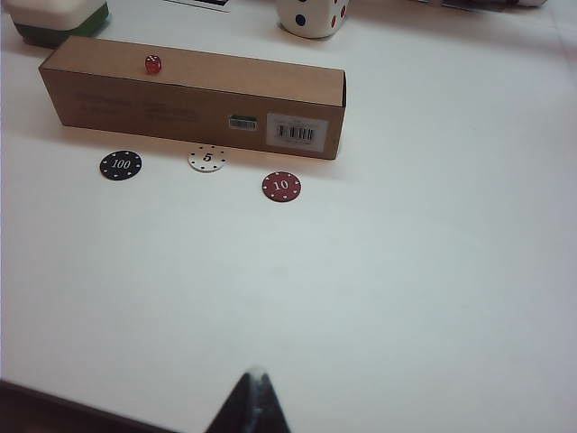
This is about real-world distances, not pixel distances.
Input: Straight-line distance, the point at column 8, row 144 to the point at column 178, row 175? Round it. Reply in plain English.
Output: As the crow flies, the point at column 8, row 144 to the point at column 178, row 175 is 7 in.
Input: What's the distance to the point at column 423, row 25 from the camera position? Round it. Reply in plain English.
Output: From the lens, the point at column 423, row 25 is about 25 in away.
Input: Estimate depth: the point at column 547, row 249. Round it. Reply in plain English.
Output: From the viewpoint of this photo, the point at column 547, row 249 is 15 in away.
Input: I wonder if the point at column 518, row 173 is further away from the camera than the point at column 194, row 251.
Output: Yes
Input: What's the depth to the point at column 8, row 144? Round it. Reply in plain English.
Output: In this image, the depth of the point at column 8, row 144 is roughly 16 in.
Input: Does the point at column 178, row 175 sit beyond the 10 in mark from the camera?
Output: Yes
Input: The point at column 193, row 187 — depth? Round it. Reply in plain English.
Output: The z-distance from the camera to the point at column 193, row 187 is 16 in.
